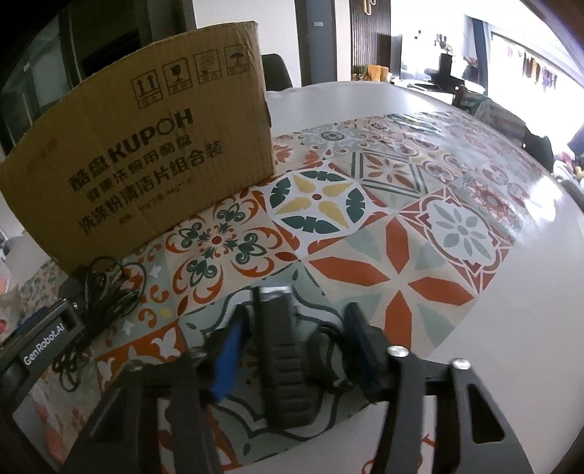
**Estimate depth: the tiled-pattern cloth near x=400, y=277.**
Roughly 137 millimetres.

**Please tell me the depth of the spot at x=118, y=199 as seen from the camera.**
Roughly 128 millimetres.

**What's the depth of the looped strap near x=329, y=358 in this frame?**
Roughly 110 millimetres.

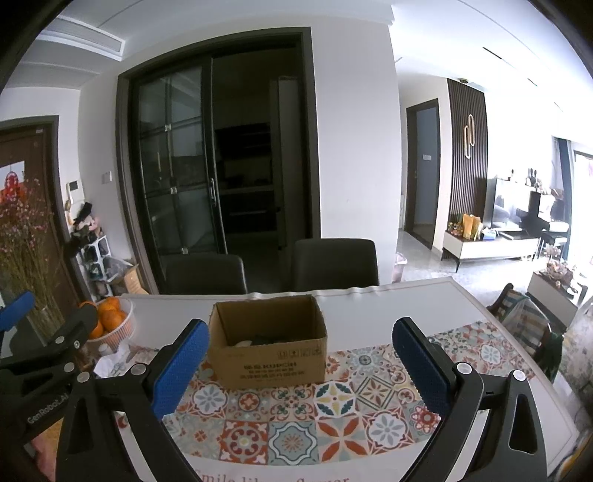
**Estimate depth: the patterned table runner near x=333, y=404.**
Roughly 400 millimetres.

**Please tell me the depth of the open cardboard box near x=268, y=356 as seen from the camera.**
Roughly 393 millimetres.

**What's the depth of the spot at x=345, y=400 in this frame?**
Roughly 406 millimetres.

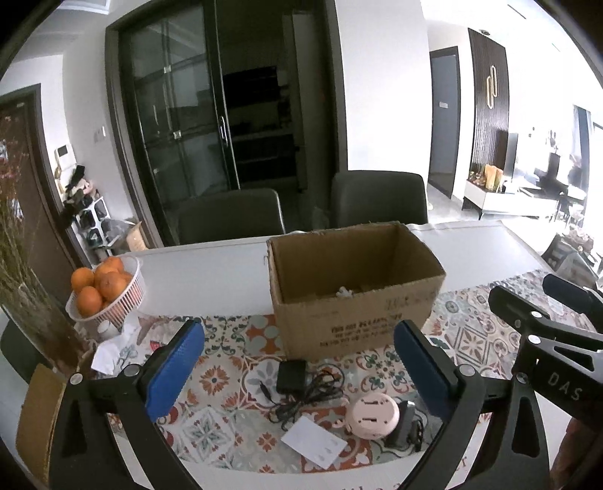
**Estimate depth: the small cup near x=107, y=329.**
Roughly 323 millimetres.

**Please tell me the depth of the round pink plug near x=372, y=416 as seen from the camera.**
Roughly 231 millimetres.

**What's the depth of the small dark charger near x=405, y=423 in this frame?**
Roughly 219 millimetres.

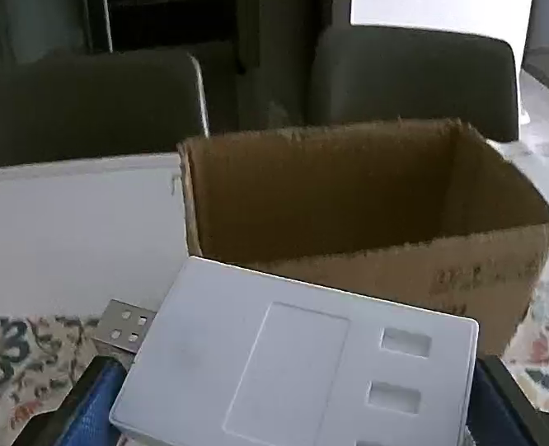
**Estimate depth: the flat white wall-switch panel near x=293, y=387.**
Roughly 104 millimetres.

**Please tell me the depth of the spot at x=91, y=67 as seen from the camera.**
Roughly 683 millimetres.

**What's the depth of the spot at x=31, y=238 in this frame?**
Roughly 531 millimetres.

